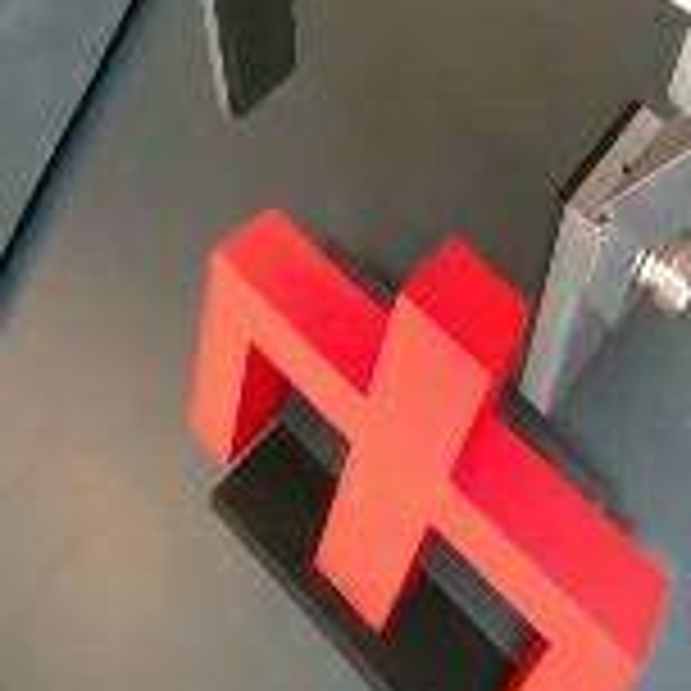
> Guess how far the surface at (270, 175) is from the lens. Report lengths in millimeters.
approximately 305 mm
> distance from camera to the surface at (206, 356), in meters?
approximately 0.252 m
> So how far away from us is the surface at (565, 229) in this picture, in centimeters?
approximately 10.6 cm
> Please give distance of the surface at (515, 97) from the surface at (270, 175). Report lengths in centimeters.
approximately 10.4 cm
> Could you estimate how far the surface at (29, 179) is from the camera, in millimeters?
approximately 324 mm
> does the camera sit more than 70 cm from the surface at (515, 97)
no
